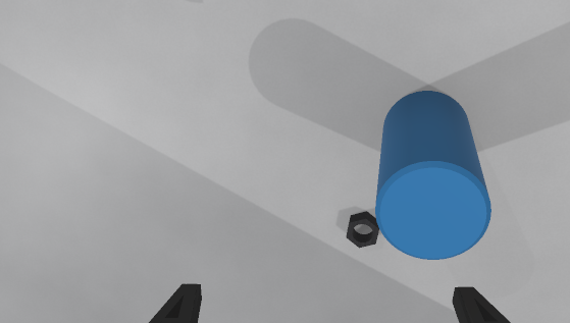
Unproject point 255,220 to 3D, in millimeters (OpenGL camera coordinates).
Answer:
(-13, -26, -264)

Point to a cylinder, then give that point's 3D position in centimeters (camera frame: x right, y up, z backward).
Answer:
(430, 178), at (4.1, -0.5, -16.7)

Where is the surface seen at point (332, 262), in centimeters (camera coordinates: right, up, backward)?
(2.1, -4.5, -26.6)

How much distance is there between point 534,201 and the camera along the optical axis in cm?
23.6

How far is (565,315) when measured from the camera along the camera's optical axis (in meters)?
0.255

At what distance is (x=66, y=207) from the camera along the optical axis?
28.1cm

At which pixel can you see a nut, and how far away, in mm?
(360, 237), 254 mm

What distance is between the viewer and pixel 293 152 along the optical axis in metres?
0.247

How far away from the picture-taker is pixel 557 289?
251 millimetres

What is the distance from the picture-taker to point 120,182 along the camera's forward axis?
26.9 centimetres

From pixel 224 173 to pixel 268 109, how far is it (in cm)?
3.7

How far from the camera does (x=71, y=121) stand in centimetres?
26.1

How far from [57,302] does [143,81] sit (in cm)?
13.6

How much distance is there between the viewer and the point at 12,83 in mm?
258
